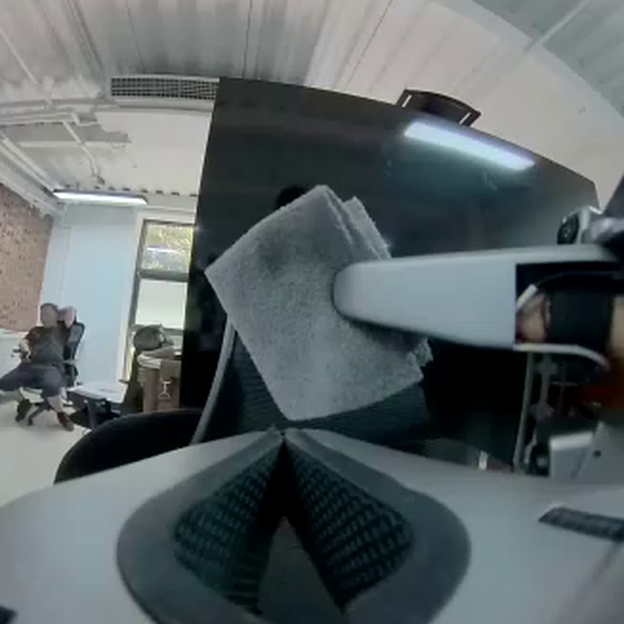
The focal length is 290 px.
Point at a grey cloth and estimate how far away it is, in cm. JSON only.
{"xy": [319, 363], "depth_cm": 13.4}
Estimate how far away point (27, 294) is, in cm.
298.5
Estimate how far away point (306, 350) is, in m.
0.14
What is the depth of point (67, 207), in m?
3.39
